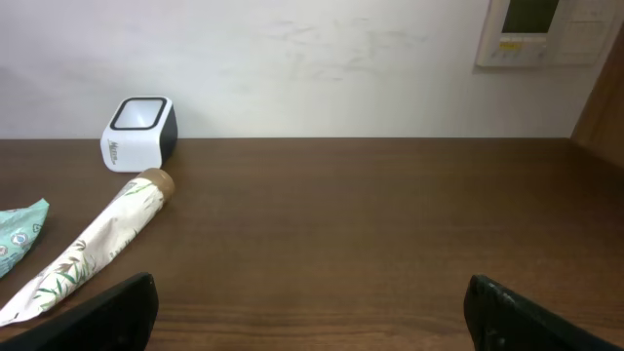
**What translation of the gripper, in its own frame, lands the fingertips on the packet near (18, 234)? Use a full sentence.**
In the end effector's frame, the offset from the fingertips to the packet near (18, 234) is 304 mm left, 121 mm down and 196 mm forward.

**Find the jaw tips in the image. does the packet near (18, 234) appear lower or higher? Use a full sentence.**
The packet near (18, 234) is higher in the image.

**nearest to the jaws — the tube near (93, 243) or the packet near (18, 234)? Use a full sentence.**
Looking at the tube near (93, 243) and the packet near (18, 234), the one closer to the robot's fingers is the tube.

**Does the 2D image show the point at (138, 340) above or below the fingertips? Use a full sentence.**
The point at (138, 340) appears below the fingertips in the 2D image.

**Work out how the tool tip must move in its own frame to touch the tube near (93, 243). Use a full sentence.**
The fingertips will meet the tube near (93, 243) after a gripper-frame move of 216 mm left, 121 mm down and 182 mm forward.

